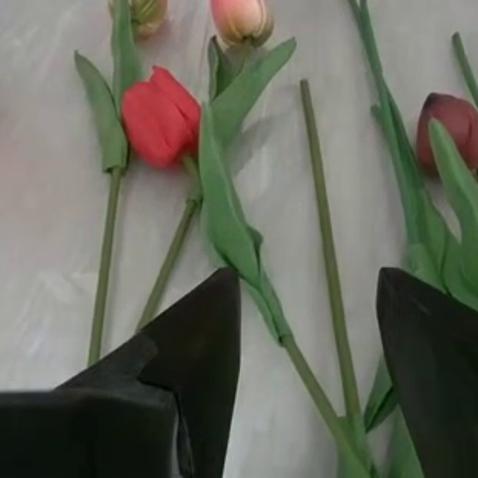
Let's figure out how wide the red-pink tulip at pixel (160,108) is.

1.4 inches

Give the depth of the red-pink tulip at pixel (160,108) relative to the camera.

9.2 inches

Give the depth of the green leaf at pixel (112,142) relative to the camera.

9.8 inches

